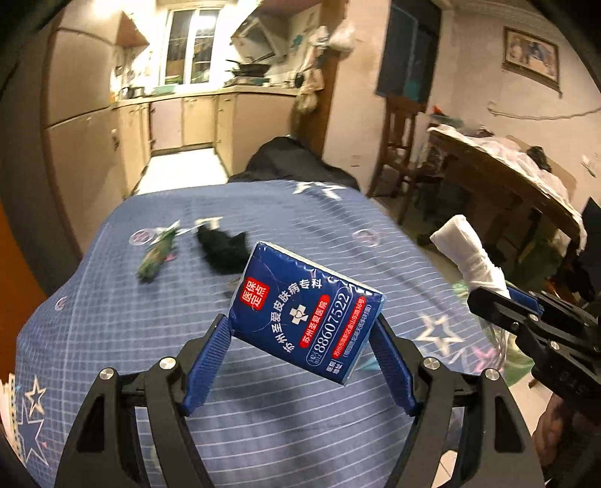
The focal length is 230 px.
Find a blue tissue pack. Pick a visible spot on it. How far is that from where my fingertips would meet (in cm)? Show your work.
Where the fingertips would meet: pixel (298, 316), depth ~ 13.1 cm
Blue tissue pack: pixel (299, 311), depth ~ 10.5 cm
Ahead = object depth - fingertip depth = 10.5 - 13.1 = -2.6 cm
Right of the fingertips ~ 0.0 cm
Down from the fingertips ~ -0.9 cm
Distance = sqrt(ahead**2 + right**2 + down**2) = sqrt((-2.6)**2 + 0.0**2 + (-0.9)**2) = 2.8 cm
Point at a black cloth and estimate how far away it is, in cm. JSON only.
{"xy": [282, 158], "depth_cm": 131.7}
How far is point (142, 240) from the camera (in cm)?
30.2
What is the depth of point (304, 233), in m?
0.370
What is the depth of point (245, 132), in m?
1.447
